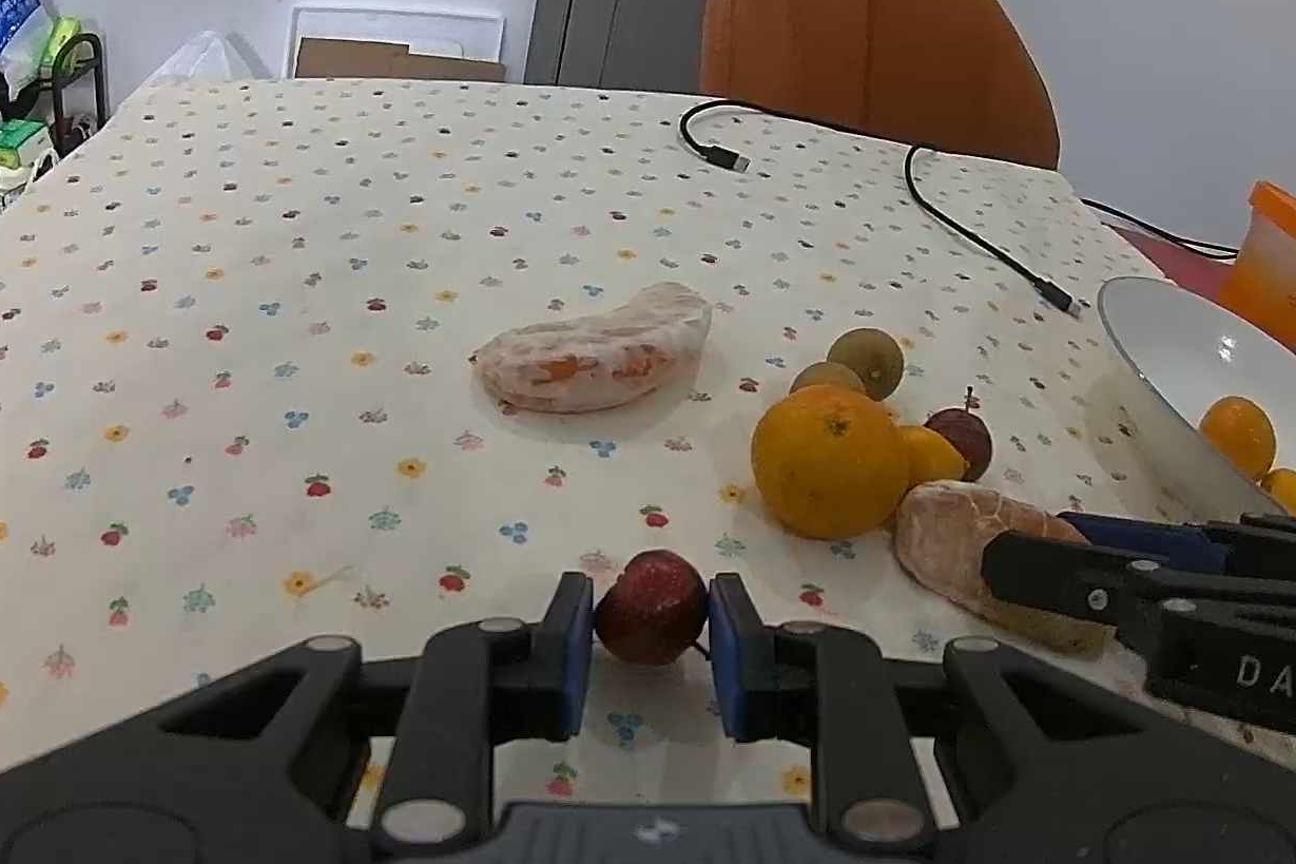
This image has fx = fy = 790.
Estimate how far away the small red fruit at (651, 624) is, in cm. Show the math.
True size ≈ 2.2 cm
Edges: (651, 551), (651, 666)
Size in pixels = 666 - 551 = 115 px
Depth = focal length × true size / size in pixels = 790 × 2.2 / 115 = 15.1 cm
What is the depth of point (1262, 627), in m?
0.109
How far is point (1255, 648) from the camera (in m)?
0.108
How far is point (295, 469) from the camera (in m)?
0.193
